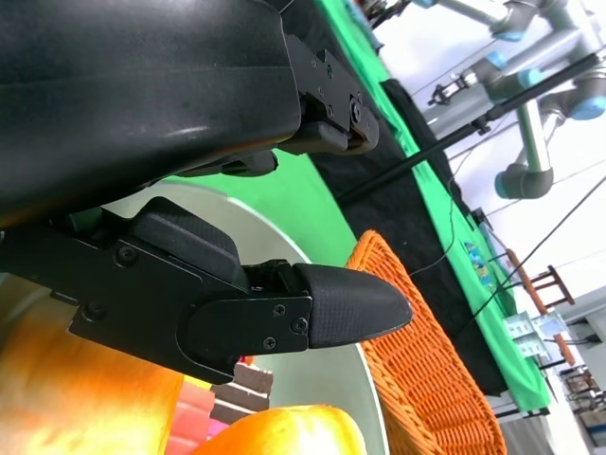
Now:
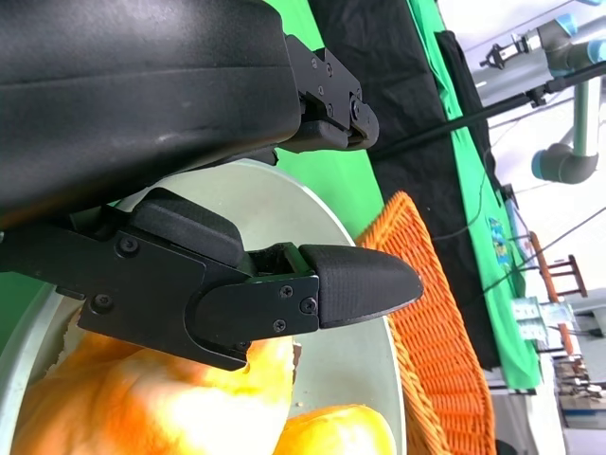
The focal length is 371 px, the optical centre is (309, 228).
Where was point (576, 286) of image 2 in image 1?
[562, 295]
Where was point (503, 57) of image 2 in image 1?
[447, 95]
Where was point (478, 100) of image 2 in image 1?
[432, 136]
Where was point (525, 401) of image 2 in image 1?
[541, 423]
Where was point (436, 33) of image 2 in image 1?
[381, 83]
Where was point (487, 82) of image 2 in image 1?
[437, 119]
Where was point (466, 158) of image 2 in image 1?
[431, 190]
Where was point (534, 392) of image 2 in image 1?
[547, 411]
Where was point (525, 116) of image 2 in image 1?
[478, 144]
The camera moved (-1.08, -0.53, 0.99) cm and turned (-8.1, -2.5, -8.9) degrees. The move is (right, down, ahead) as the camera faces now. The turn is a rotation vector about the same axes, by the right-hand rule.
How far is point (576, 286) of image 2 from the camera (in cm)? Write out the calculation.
In image 1: (562, 295)
Lens distortion: small
Without the rotation = (562, 295) rotated by (8.1, 2.5, 8.9) degrees = (571, 283)
Shift in x = 571 - 576 = -5 px, too small to triangulate
Estimated depth ≈ 107.2 cm
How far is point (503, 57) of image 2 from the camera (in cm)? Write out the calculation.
In image 1: (447, 95)
Lens distortion: small
Without the rotation = (447, 95) rotated by (8.1, 2.5, 8.9) degrees = (500, 56)
Shift in x = 500 - 503 = -3 px, too small to triangulate
Estimated depth ≈ 117.9 cm
